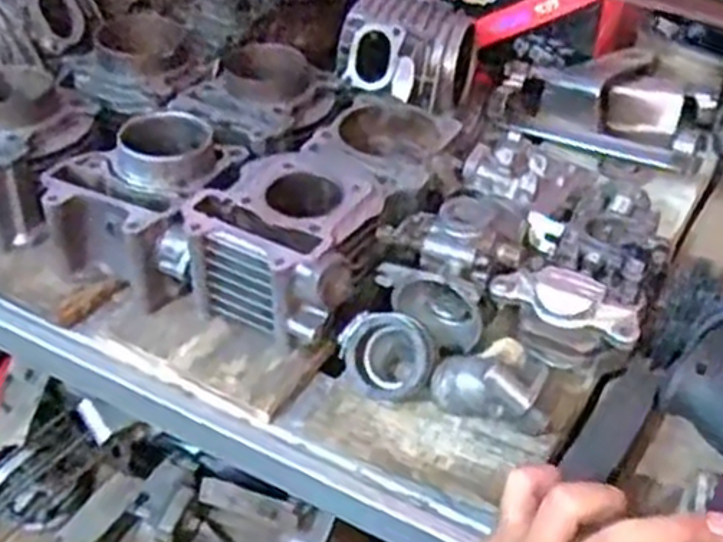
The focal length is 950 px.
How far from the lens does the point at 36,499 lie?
1180 millimetres

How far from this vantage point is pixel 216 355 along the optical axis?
64.2cm

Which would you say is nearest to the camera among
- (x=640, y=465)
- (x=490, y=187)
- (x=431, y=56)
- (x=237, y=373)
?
(x=640, y=465)

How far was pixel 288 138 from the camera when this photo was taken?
72.7 centimetres

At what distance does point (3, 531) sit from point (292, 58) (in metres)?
0.710

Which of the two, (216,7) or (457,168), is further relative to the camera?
(216,7)

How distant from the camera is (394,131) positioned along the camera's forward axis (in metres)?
0.758

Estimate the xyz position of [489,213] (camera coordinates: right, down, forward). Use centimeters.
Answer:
(8.6, -3.9, 63.2)

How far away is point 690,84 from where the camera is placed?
2.662ft

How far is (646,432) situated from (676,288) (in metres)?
0.106

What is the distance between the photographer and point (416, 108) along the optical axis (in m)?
0.756

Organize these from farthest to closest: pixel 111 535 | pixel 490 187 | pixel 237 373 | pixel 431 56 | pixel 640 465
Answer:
pixel 111 535 > pixel 431 56 > pixel 490 187 > pixel 237 373 > pixel 640 465

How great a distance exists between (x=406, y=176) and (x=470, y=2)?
246 millimetres

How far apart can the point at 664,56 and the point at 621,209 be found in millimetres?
229

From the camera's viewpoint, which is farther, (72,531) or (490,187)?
(72,531)

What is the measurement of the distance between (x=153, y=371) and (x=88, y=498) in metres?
0.607

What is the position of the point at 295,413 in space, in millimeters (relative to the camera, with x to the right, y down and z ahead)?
(-41, 91, 617)

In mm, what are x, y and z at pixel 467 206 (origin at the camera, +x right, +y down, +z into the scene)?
(72, -44, 634)

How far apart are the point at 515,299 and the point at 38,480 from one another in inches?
31.28

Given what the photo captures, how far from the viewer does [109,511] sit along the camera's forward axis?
1179 mm

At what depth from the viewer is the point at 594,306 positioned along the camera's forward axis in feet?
1.868

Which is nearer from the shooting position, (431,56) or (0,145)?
(0,145)

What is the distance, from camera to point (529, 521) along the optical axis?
0.439m
